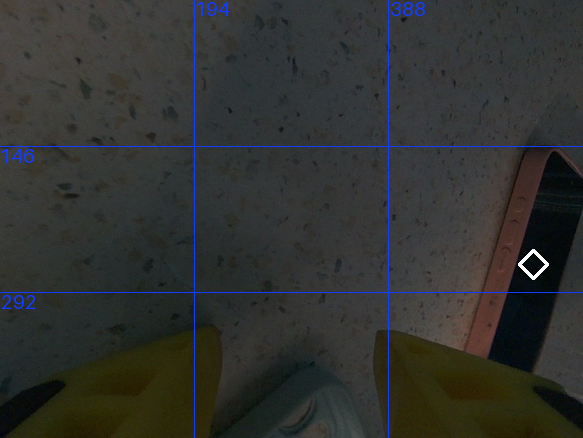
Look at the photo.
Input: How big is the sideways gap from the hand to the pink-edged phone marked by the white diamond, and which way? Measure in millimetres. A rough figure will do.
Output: Close to 124 millimetres right.
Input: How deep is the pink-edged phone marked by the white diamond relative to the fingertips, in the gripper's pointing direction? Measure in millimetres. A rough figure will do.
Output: About 88 millimetres, forward only.
